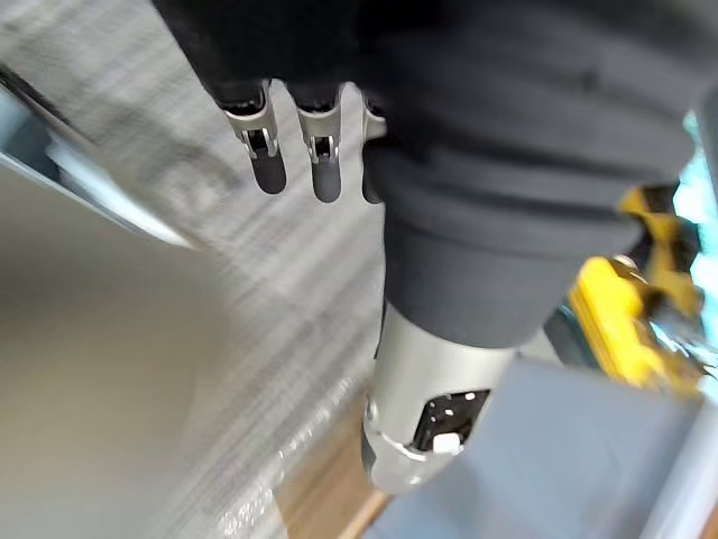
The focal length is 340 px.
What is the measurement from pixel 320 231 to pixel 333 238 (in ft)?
0.091

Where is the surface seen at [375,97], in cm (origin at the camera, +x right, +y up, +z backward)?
(0.1, 3.9, -7.2)

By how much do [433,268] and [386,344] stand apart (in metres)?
0.032

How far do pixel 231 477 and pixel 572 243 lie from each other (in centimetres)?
63.5

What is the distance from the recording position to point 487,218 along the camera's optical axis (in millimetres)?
65

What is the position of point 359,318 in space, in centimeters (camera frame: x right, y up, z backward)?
(-1.8, -7.3, -64.1)

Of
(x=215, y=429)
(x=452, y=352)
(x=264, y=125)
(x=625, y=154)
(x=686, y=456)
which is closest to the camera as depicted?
(x=625, y=154)

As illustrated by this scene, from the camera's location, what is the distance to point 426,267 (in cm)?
7.7

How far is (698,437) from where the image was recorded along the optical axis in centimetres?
37.3

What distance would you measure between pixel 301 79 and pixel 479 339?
7.7 centimetres

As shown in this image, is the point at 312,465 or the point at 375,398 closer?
the point at 375,398

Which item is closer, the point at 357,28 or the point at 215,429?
the point at 357,28

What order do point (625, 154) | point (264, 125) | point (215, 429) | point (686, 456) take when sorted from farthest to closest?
point (215, 429) → point (686, 456) → point (264, 125) → point (625, 154)

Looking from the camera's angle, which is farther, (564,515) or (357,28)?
(564,515)

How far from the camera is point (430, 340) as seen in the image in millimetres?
86

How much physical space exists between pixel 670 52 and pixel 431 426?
0.326 feet

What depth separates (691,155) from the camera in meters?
0.061

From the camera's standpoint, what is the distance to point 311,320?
23.39 inches

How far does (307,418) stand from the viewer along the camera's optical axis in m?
0.602

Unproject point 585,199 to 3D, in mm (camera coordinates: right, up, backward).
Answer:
(40, 15, -62)

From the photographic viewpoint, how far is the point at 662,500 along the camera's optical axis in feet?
1.147

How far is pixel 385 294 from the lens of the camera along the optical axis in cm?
9.2

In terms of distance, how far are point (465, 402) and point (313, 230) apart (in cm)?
51.6
